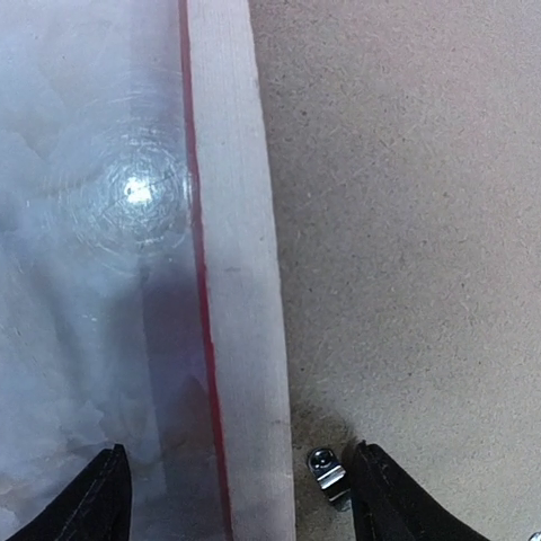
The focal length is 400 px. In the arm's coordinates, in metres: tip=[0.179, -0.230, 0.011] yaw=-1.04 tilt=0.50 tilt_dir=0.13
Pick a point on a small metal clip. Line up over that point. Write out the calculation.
Small metal clip: at (329, 473)
Where the gripper would land: (239, 468)
Error right in the image ≈ 0.025 m
Error up in the image ≈ -0.005 m
Image right, in the arm's axes = (cos(yaw), sin(yaw)) = (cos(-1.04), sin(-1.04)) = (0.506, -0.862)
Image up, in the arm's axes = (-sin(yaw), cos(yaw)) = (0.862, 0.506)
Move = error right · image right + error up · image up = 0.025 · (0.506, -0.862) + (-0.005) · (0.862, 0.506) = (0.008, -0.024) m
New position = tip + move = (0.179, -0.230) + (0.008, -0.024) = (0.187, -0.254) m
Length of the move = √(0.008² + (-0.024)²) = 0.025 m
Already lined up (within 0.02 m)? 0.025 ≥ 0.02, so no
